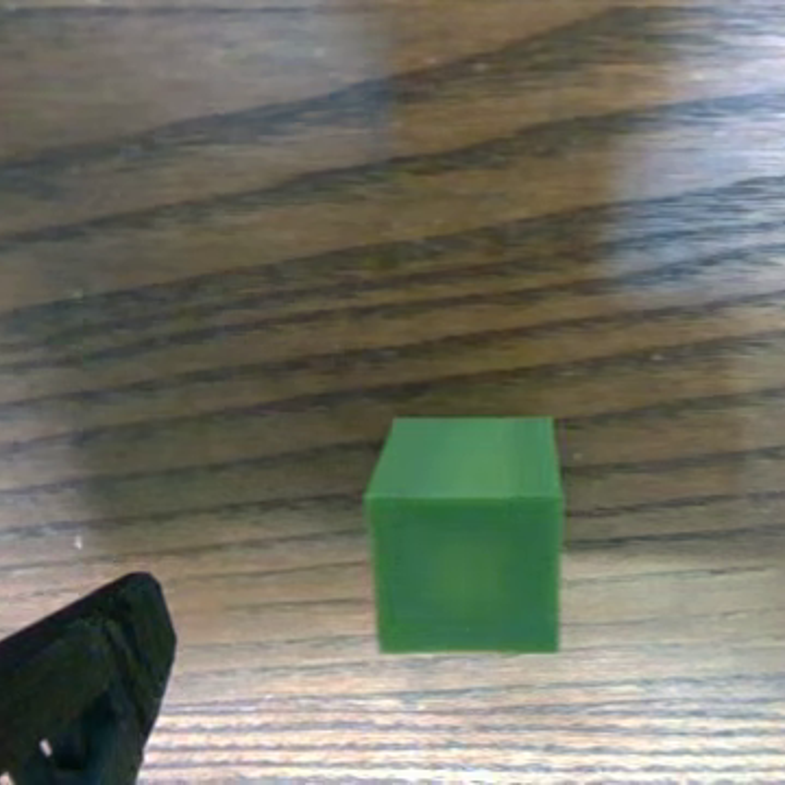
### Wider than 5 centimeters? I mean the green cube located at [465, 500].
No

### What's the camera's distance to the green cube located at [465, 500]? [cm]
Around 9.2 centimeters

